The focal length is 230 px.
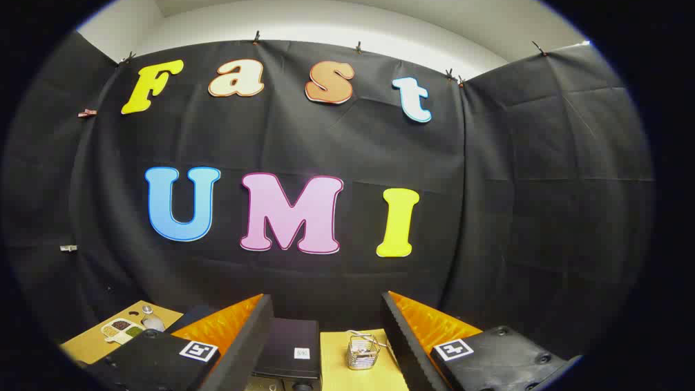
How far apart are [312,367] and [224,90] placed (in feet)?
3.493

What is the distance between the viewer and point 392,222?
84.0 cm

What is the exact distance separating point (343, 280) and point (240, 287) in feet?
1.219

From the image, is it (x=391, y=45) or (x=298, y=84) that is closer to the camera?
(x=298, y=84)

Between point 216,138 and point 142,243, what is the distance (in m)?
0.563

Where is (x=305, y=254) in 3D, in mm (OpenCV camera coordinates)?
(-144, 233, 744)

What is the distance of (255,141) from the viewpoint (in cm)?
74.9

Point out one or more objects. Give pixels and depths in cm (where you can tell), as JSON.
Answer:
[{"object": "black toaster oven", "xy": [289, 360], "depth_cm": 28.9}, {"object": "small wire basket", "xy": [363, 352]}]

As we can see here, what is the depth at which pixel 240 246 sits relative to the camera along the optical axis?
69.3 cm

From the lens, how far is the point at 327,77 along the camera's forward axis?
873mm

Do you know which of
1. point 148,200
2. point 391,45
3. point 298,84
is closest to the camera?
point 148,200

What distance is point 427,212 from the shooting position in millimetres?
889

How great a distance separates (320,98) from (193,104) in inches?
21.05

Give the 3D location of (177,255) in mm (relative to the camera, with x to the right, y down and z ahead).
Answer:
(-615, 250, 625)

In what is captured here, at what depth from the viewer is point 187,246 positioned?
64.2 cm

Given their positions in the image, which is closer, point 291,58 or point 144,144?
point 144,144

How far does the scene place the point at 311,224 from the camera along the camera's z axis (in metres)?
0.761

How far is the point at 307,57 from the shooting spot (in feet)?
2.810
